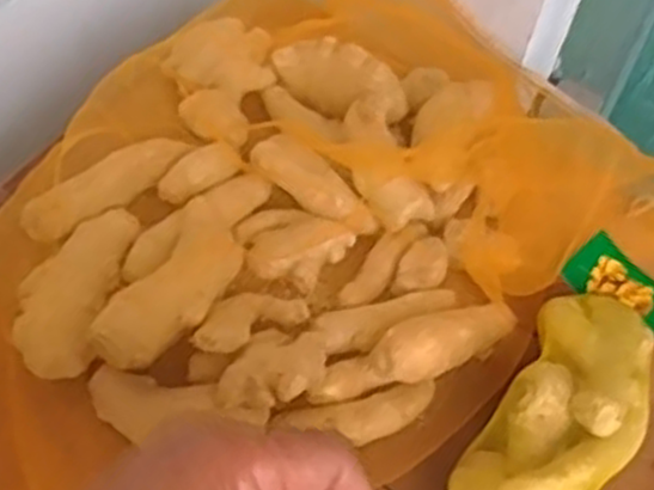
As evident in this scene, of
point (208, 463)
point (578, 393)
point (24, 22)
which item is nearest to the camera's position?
point (208, 463)

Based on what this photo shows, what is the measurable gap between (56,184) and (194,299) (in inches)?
4.19

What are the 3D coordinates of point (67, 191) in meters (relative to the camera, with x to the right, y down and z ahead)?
(-0.135, -0.028, 0.475)

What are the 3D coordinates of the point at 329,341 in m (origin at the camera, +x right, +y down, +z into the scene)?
(0.001, 0.047, 0.445)

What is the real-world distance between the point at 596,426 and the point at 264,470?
186 mm

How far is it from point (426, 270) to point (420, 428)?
3.19 inches

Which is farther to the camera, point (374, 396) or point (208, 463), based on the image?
point (374, 396)

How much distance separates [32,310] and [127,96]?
0.519 feet

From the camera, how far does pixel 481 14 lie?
596 millimetres

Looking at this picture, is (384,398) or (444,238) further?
(444,238)

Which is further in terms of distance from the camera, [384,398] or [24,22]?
[24,22]

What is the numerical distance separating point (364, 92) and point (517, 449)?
0.678ft

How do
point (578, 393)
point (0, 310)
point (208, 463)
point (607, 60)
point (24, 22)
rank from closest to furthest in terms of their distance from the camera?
point (208, 463) < point (578, 393) < point (0, 310) < point (24, 22) < point (607, 60)

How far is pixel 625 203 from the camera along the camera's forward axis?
0.52m

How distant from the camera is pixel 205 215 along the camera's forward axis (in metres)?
0.45

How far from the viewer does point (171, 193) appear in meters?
0.48

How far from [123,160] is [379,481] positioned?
0.700 ft

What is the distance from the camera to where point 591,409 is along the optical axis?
0.39 meters

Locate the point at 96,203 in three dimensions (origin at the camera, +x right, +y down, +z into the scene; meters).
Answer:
(-0.122, -0.022, 0.481)

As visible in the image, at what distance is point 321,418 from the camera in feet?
1.39

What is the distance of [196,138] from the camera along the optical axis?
0.51 metres

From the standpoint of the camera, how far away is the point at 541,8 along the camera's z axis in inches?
22.19

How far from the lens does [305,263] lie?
0.47 metres
